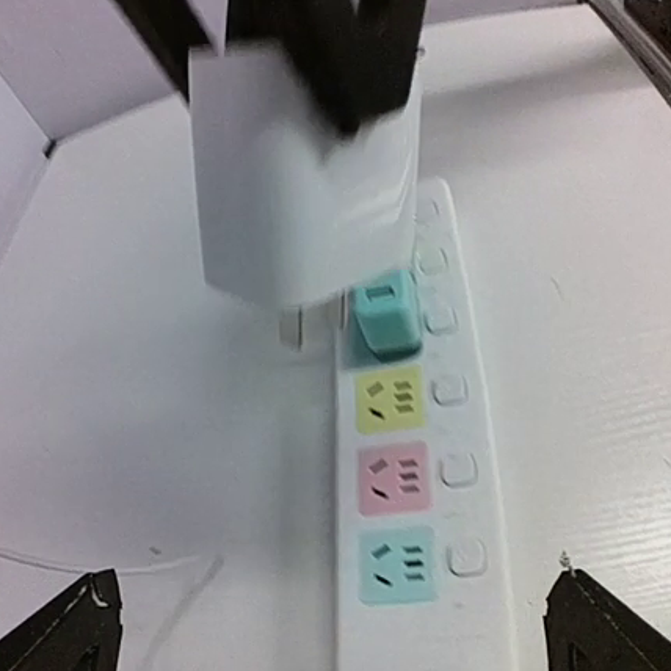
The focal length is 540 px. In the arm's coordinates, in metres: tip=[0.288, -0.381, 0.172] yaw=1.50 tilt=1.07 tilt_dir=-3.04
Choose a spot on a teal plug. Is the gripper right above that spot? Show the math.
Teal plug: at (386, 314)
Going straight down, the gripper lands at: (431, 635)
Gap right in the image ~ -0.004 m
Gap up in the image ~ 0.138 m
Image right, in the arm's axes = (cos(yaw), sin(yaw)) = (cos(1.50), sin(1.50)) = (0.071, 0.997)
Image up, in the arm's axes = (-sin(yaw), cos(yaw)) = (-0.997, 0.071)
Move = gap right * image right + gap up * image up = -0.004 * (0.071, 0.997) + 0.138 * (-0.997, 0.071) = (-0.138, 0.006) m
Goal = tip + move = (0.288, -0.381) + (-0.138, 0.006) = (0.150, -0.375) m
Distance to move = sqrt((-0.138)**2 + 0.006**2) = 0.138 m
Lined up (within 0.02 m)? 0.138 >= 0.02, so no
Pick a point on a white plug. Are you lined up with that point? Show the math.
White plug: at (303, 188)
Going straight down, the gripper lands at: (431, 635)
Gap right in the image ~ 0.011 m, ignoring height (the point only appears left of the landing spot because of the viewpoint)
Gap up in the image ~ 0.055 m
Image right, in the arm's axes = (cos(yaw), sin(yaw)) = (cos(1.50), sin(1.50)) = (0.071, 0.997)
Image up, in the arm's axes = (-sin(yaw), cos(yaw)) = (-0.997, 0.071)
Move = gap right * image right + gap up * image up = 0.011 * (0.071, 0.997) + 0.055 * (-0.997, 0.071) = (-0.054, 0.015) m
Goal = tip + move = (0.288, -0.381) + (-0.054, 0.015) = (0.234, -0.366) m
Distance to move = sqrt((-0.054)**2 + 0.015**2) = 0.056 m
Lined up (within 0.02 m)? 0.056 >= 0.02, so no
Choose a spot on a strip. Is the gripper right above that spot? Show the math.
Strip: at (458, 659)
Going straight down, the gripper lands at: (431, 635)
Gap right in the image ~ 0.011 m
Gap up in the image ~ -0.011 m
Image right, in the arm's axes = (cos(yaw), sin(yaw)) = (cos(1.50), sin(1.50)) = (0.071, 0.997)
Image up, in the arm's axes = (-sin(yaw), cos(yaw)) = (-0.997, 0.071)
Move = gap right * image right + gap up * image up = 0.011 * (0.071, 0.997) + (-0.011) * (-0.997, 0.071) = (0.012, 0.010) m
Goal = tip + move = (0.288, -0.381) + (0.012, 0.010) = (0.300, -0.371) m
Distance to move = sqrt(0.012**2 + 0.010**2) = 0.016 m
Lined up (within 0.02 m)? 0.016 < 0.02, so yes
